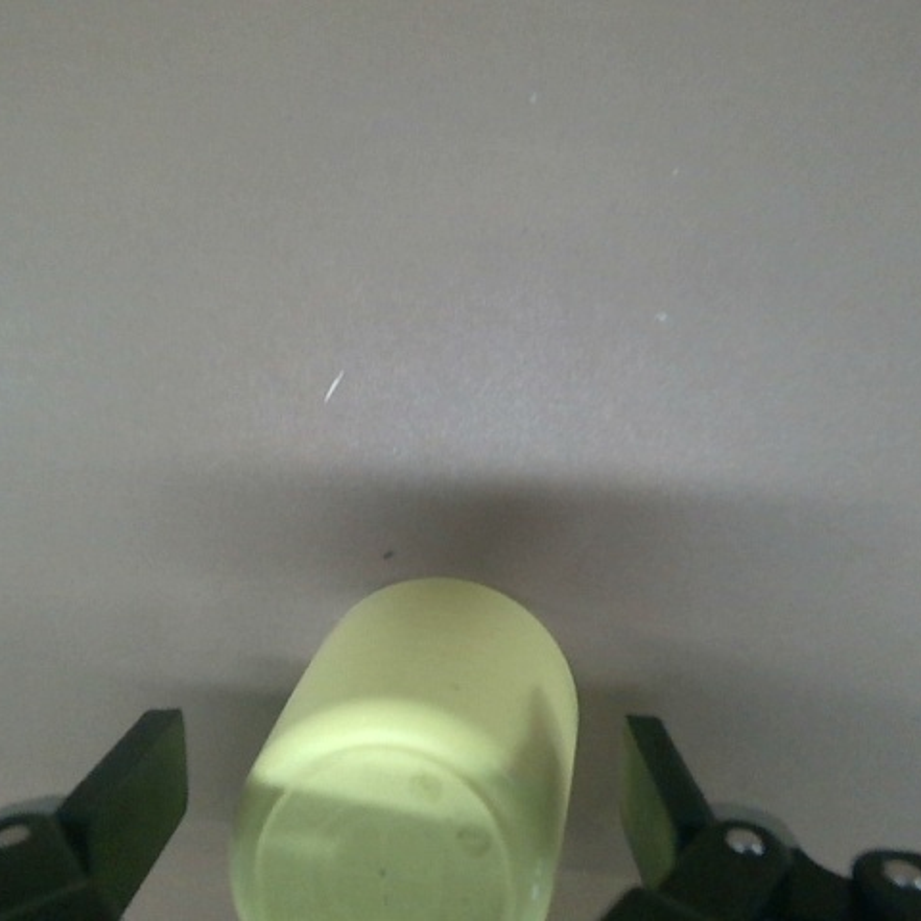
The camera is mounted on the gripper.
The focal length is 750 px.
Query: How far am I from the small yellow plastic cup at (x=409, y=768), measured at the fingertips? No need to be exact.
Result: 4 cm from the fingertips.
